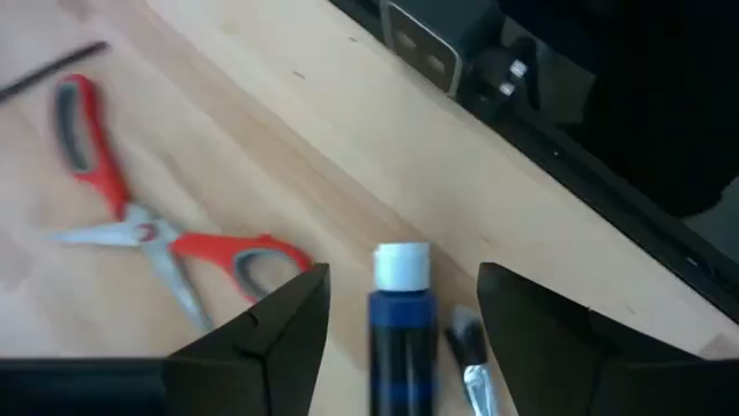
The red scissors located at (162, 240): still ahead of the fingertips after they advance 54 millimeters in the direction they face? yes
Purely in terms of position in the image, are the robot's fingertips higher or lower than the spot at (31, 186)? lower
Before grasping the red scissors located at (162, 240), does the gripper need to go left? yes
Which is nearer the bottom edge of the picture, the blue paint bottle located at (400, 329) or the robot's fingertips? the blue paint bottle located at (400, 329)
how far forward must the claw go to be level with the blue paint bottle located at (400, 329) approximately 41 millimeters
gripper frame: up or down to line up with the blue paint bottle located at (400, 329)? down
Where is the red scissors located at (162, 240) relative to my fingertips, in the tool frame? left by 135 millimeters / down by 36 millimeters / forward by 103 millimeters
